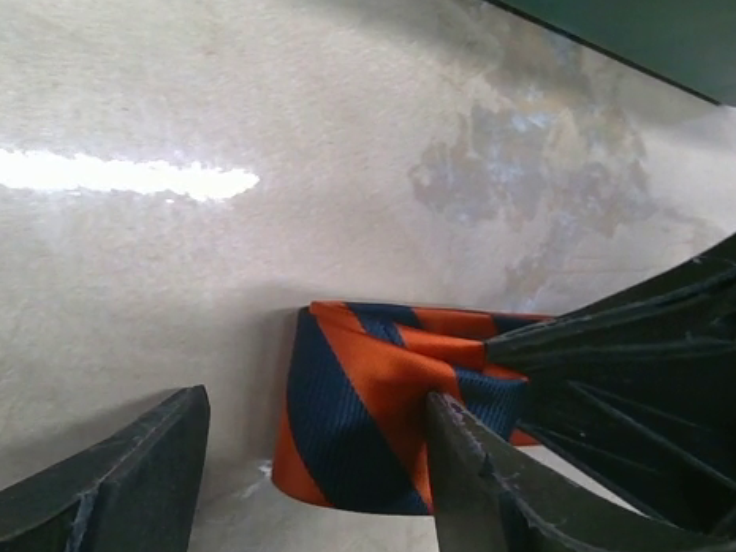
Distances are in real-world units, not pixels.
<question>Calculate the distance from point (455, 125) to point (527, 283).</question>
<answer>approx 6.2 centimetres</answer>
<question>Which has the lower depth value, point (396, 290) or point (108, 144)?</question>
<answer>That's point (108, 144).</answer>
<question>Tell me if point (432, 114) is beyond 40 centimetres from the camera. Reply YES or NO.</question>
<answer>NO.</answer>
